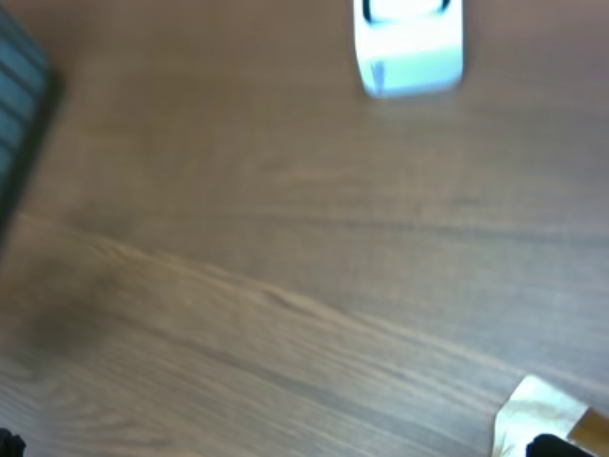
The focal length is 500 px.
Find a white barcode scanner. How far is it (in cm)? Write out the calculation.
Pixel: (406, 30)
Opposite edges: (356, 49), (461, 46)
Apparent span = sqrt((461 - 356)^2 + (49 - 46)^2) = 105 px
Actual span: about 8.5 cm
Depth = focal length * actual span / apparent span = 500 * 8.5 / 105 = 40.5 cm
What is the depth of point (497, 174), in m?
0.412
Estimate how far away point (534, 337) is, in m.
0.371
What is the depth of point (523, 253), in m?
0.389
